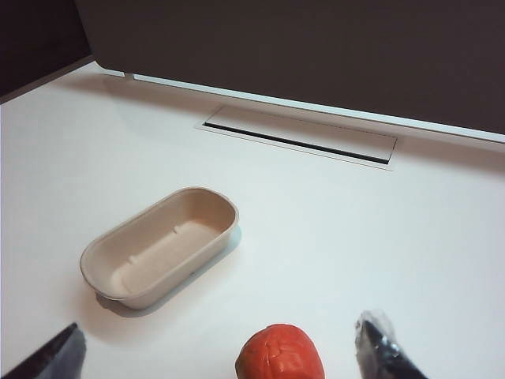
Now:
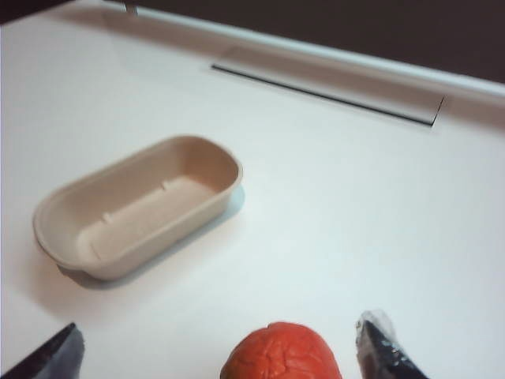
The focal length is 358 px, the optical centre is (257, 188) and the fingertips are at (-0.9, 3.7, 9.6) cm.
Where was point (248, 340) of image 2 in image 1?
[253, 338]
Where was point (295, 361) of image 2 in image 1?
[286, 346]
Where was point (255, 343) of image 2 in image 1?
[258, 338]
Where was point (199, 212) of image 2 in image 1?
[207, 248]
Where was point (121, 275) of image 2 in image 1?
[150, 304]
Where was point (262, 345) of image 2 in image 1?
[263, 339]
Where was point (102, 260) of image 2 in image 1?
[134, 294]
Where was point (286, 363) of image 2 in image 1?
[280, 348]
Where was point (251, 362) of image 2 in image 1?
[256, 351]
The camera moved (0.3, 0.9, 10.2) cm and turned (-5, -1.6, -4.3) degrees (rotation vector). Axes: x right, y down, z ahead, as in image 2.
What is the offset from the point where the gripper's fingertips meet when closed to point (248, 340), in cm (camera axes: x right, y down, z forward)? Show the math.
In image 1: (253, 338)
Lens distortion: small
Corrected for the turn = (253, 338) rotated by (5, 1.6, 4.3) degrees = (253, 302)
Parallax in y = 302 - 340 = -38 px
Pixels from centre = 302 - 188 = 114 px
Depth = (focal length × move down - pixels from centre × move ahead) / parallax = (358 × 0.9 - 114 × 10.2) / (-38) = (322.2 - 1162.8) / (-38) = -840.6 / (-38) = 22.1 cm
Right of the camera = (x - centre x) × depth / focal length = (248 - 257) × 22.1 / 358 = -0.6 cm
Down from the camera = (y - centre y) × depth / focal length = (340 - 188) × 22.1 / 358 = 9.4 cm
From the fingertips = (right, down, depth) - fingertips = (-0.6, 9.4, 22.1) - (-0.9, 3.7, 9.6) = (0.3, 5.7, 12.5) cm
If I closed now, would that point be between the fingertips? no
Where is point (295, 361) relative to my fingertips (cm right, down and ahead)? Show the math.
In image 1: (286, 346)
Lens distortion: small
Corrected for the turn = (286, 346) rotated by (5, 1.6, 4.3) degrees = (285, 312)
Parallax in y = 312 - 361 = -49 px
Pixels from centre = 312 - 188 = 124 px
Depth = (focal length × move down - pixels from centre × move ahead) / parallax = (358 × 0.9 - 124 × 10.2) / (-49) = (322.2 - 1264.8) / (-49) = -942.6 / (-49) = 19.2 cm
Right of the camera = (x - centre x) × depth / focal length = (295 - 257) × 19.2 / 358 = 2.0 cm
Down from the camera = (y - centre y) × depth / focal length = (361 - 188) × 19.2 / 358 = 9.3 cm
From the fingertips = (right, down, depth) - fingertips = (2.0, 9.3, 19.2) - (-0.9, 3.7, 9.6) = (2.9, 5.6, 9.6) cm
If I closed now, would that point be between the fingertips? no
